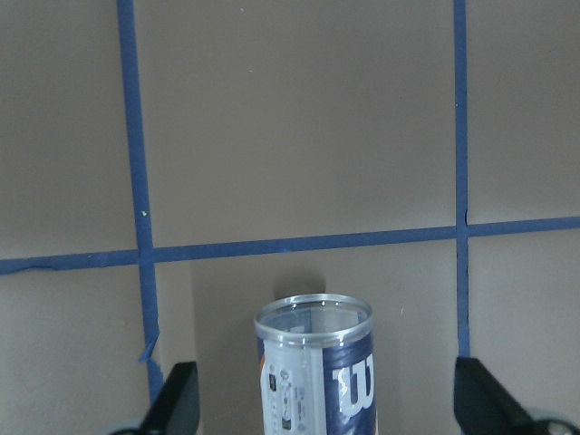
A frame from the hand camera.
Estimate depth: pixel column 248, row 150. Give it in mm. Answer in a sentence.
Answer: Looking through the camera, pixel column 248, row 150 is about 286 mm away.
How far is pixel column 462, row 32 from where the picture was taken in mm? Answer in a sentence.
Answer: From the lens, pixel column 462, row 32 is about 311 mm away.
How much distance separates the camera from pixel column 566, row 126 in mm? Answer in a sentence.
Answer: Relative to the camera, pixel column 566, row 126 sits at a depth of 337 mm.
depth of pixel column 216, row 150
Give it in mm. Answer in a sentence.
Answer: Pixel column 216, row 150 appears at a camera distance of 281 mm.
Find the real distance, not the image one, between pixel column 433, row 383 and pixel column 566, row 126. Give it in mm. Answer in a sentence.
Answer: The distance of pixel column 433, row 383 from pixel column 566, row 126 is about 233 mm.
